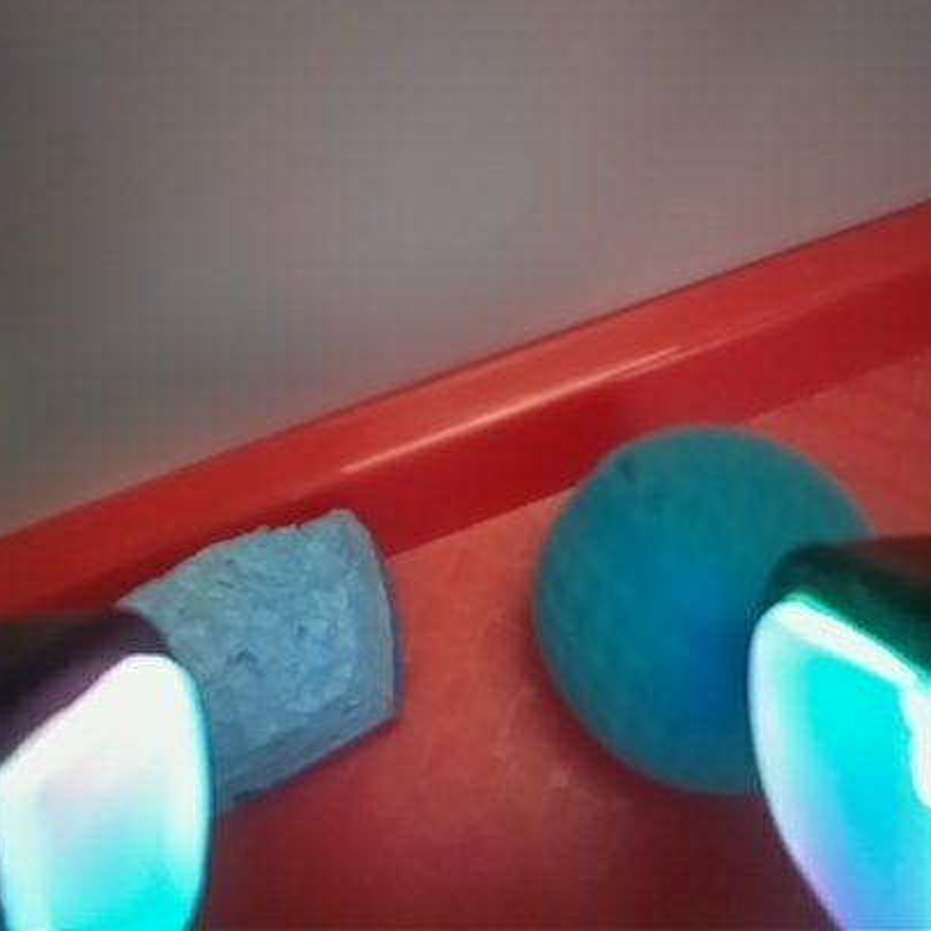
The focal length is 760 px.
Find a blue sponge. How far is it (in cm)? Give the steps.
Pixel: (281, 621)
Endpoints: (234, 541), (329, 752)
Apparent size = sqrt((329 - 234)^2 + (752 - 541)^2) = 231 px
True size ≈ 2.9 cm
Depth = focal length * true size / apparent size = 760 * 2.9 / 231 = 9.5 cm
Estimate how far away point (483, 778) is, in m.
0.099
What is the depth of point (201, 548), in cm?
10.3
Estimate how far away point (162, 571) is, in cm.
10.3
